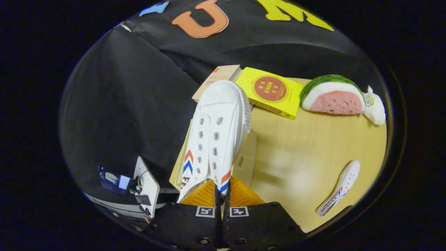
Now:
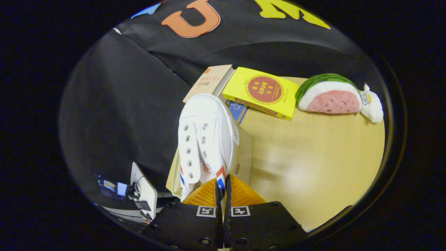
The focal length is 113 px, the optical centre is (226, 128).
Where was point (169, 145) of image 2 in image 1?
[176, 142]
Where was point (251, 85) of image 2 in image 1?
[257, 85]
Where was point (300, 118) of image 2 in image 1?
[303, 117]
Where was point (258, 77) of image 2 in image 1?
[264, 77]
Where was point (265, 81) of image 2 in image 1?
[271, 81]
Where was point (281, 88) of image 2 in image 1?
[286, 88]
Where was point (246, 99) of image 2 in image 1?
[252, 97]
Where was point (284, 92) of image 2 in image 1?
[288, 92]
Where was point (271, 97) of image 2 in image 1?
[276, 96]
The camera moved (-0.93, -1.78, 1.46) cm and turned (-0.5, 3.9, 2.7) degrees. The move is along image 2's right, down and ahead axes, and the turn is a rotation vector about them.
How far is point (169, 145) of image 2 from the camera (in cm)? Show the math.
Same point in image 1: (176, 142)
Lens distortion: too large to triangulate
Depth ~ 89.3 cm
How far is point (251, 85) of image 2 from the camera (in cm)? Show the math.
Same point in image 1: (257, 85)
Lens distortion: too large to triangulate
Depth ~ 38.3 cm
